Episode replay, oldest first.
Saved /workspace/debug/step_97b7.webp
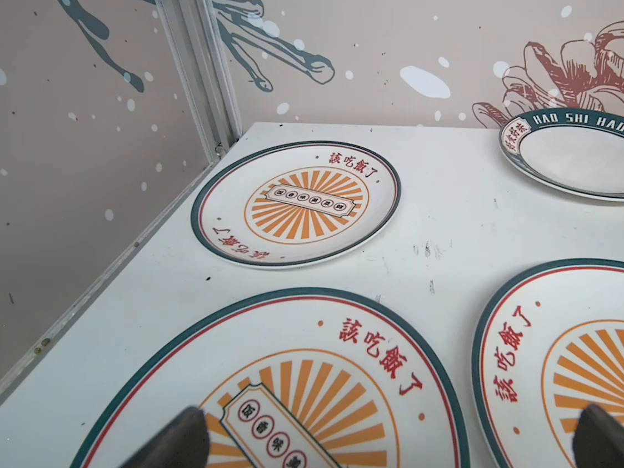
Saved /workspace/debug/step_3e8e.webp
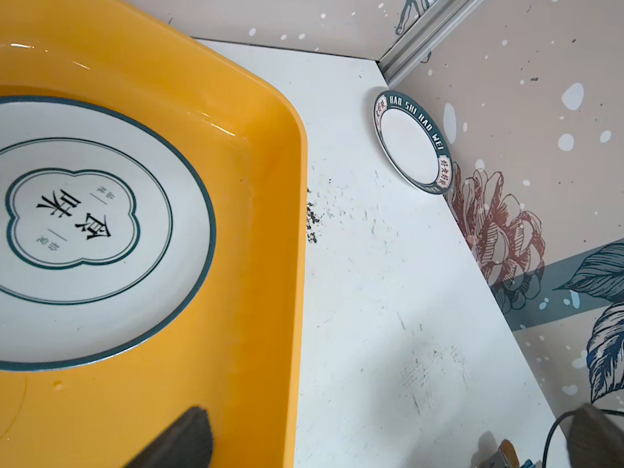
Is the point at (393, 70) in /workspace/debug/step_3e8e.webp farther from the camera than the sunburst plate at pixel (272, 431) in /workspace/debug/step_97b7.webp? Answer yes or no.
Yes.
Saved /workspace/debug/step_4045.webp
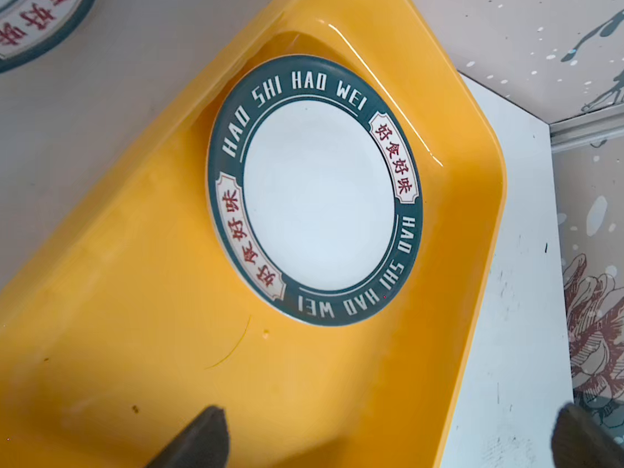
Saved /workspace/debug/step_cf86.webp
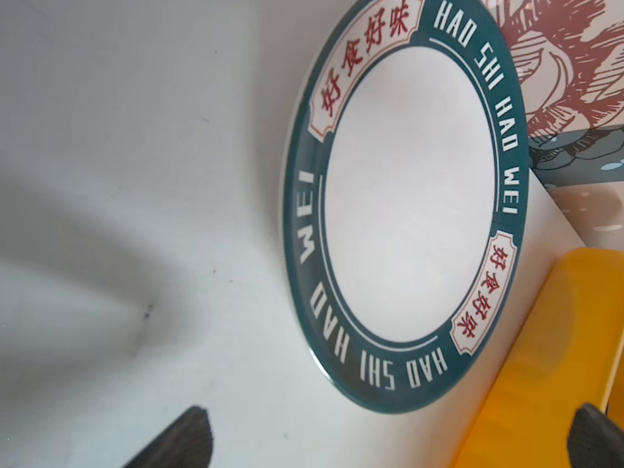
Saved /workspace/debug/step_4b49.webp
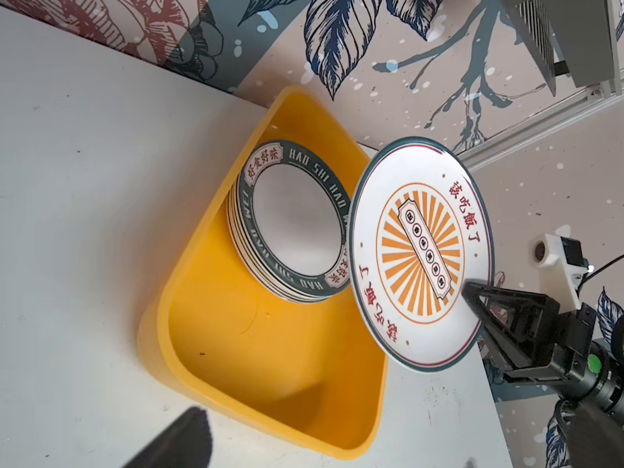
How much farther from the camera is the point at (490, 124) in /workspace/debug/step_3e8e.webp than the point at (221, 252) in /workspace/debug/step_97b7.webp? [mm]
262 mm.
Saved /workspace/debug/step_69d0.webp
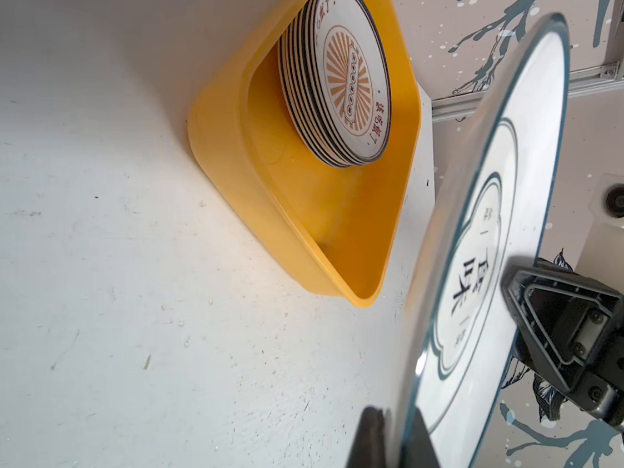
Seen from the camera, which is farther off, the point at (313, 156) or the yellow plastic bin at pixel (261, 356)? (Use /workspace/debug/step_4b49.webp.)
The point at (313, 156).
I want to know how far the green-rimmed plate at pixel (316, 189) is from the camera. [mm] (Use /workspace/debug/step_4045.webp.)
283 mm.
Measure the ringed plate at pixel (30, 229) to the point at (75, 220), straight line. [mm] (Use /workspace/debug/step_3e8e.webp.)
23 mm.
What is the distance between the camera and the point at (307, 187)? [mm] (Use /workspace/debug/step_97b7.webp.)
369 mm.
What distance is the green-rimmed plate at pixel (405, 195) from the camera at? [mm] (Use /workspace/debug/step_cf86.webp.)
172 mm.
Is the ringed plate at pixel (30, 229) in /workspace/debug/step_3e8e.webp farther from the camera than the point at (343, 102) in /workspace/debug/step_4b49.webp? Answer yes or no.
No.
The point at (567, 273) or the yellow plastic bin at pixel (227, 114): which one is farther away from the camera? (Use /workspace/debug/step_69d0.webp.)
The yellow plastic bin at pixel (227, 114).
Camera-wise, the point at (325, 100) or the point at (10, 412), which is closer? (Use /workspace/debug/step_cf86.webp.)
The point at (10, 412).
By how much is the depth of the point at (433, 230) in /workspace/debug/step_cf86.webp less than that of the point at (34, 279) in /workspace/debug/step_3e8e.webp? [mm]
85 mm.
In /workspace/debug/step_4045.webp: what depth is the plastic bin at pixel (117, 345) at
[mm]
225 mm.
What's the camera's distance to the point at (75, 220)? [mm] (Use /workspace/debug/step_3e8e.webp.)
294 mm.
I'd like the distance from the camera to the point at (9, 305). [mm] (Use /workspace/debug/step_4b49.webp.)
298 mm.
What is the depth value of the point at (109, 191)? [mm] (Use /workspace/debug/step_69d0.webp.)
255 mm.
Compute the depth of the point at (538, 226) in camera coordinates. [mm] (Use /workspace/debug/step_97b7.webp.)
285 mm.
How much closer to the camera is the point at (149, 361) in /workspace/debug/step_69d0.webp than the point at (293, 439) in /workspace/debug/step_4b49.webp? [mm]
45 mm.
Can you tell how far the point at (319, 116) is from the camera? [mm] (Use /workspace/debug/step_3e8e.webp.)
497 mm.
